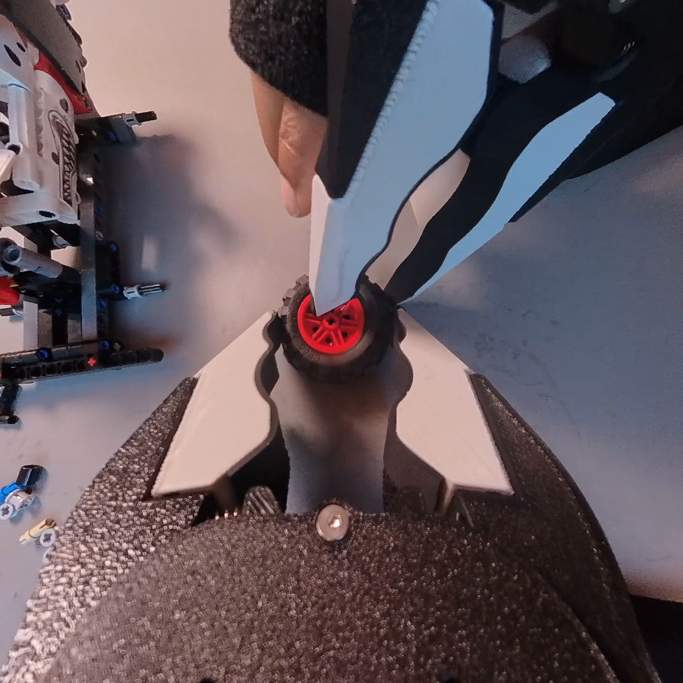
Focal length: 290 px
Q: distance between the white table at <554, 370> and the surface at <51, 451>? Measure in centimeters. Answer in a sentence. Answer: The actual distance between the white table at <554, 370> and the surface at <51, 451> is close to 26.0 cm.
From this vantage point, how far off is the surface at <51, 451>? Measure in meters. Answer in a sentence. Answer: The surface at <51, 451> has a depth from the camera of 0.149 m.
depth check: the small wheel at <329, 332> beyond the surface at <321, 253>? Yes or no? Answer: Yes
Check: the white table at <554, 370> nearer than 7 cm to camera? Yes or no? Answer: No
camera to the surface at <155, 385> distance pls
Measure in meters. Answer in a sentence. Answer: The z-distance from the camera to the surface at <155, 385> is 0.154 m.
